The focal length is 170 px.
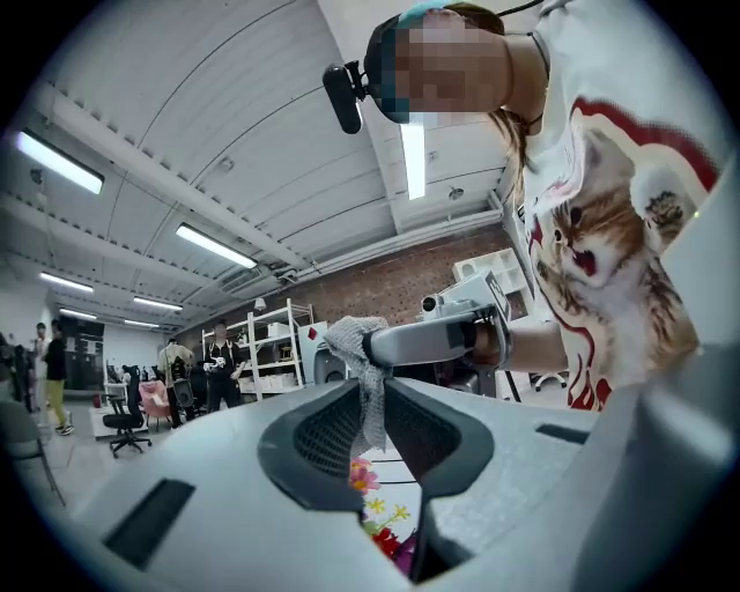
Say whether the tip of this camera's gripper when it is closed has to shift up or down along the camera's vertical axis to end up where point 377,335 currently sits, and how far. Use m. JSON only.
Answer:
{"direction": "up", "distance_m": 0.025}

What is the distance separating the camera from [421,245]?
304.7 centimetres

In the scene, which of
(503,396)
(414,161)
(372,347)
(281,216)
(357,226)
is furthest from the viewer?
(357,226)

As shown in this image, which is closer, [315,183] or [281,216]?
[315,183]

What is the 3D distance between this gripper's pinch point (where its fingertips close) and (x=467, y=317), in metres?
0.087

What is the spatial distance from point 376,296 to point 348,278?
656mm

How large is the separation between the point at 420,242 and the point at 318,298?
219.8cm

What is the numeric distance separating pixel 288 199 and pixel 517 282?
3.526 m

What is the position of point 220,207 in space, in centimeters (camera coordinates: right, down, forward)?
(-185.4, -104.0, 160.2)

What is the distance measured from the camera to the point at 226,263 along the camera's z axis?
2.712 metres

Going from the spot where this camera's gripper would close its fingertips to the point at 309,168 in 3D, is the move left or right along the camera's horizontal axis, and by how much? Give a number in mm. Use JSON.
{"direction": "left", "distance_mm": 701}

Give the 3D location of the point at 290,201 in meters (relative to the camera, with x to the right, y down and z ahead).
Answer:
(-1.055, -1.179, 1.995)

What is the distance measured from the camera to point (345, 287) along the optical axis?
3.246 m

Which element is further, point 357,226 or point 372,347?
point 357,226

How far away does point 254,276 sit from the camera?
9.669ft

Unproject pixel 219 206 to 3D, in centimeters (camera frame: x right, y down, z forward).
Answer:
(-185.9, -104.8, 158.4)

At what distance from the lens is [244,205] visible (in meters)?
1.790

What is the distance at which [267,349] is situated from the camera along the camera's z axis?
3.317 meters

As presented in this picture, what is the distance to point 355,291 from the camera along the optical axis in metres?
3.174

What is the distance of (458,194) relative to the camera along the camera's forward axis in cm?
192.1

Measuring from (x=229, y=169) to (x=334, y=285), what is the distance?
2452 mm

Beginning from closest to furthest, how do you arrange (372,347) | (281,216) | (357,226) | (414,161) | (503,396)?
(372,347) → (414,161) → (503,396) → (281,216) → (357,226)

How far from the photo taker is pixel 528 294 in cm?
218.7

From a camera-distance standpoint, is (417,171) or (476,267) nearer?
(417,171)

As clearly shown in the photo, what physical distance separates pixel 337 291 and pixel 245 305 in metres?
2.553

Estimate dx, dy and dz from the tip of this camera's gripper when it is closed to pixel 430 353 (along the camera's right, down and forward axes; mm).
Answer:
(33, -11, 6)

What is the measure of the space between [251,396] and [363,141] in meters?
4.510
